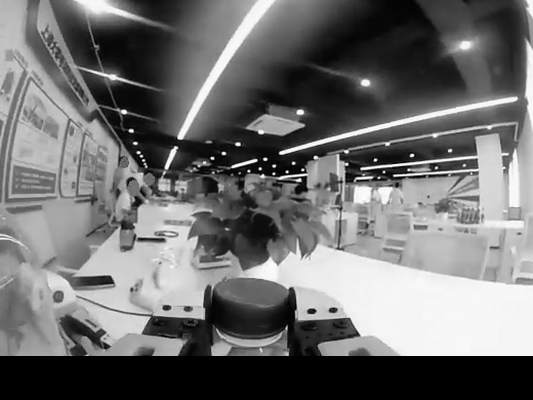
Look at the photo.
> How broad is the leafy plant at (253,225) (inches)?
7.9 in
